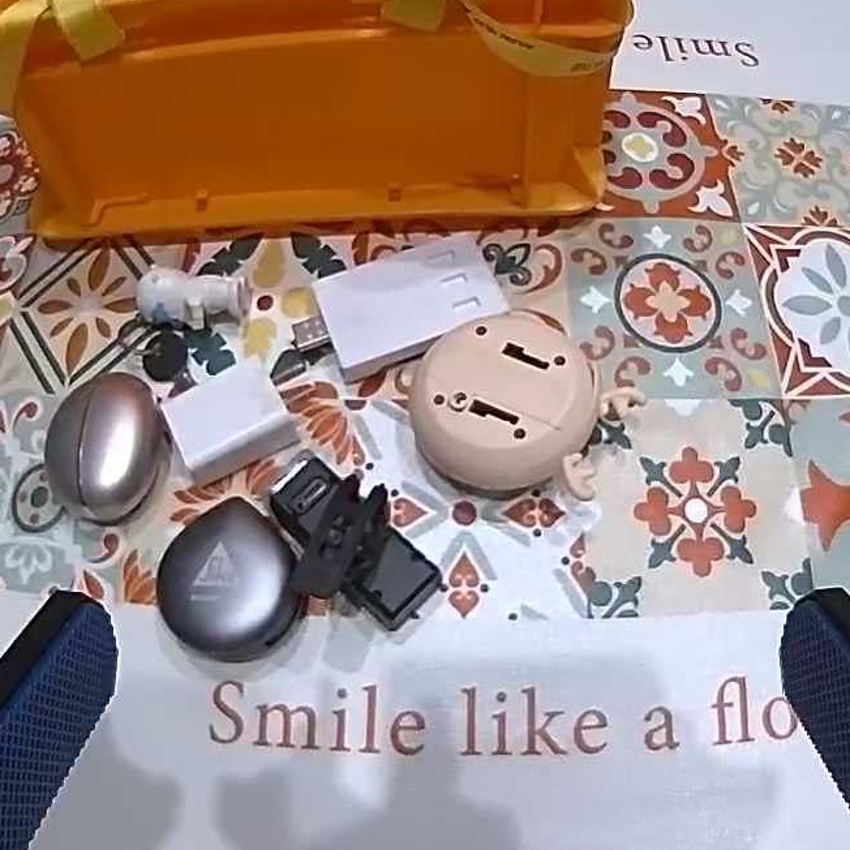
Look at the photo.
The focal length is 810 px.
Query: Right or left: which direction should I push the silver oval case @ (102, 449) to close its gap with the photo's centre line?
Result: Right.
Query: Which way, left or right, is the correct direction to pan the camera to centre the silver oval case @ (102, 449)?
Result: Left.
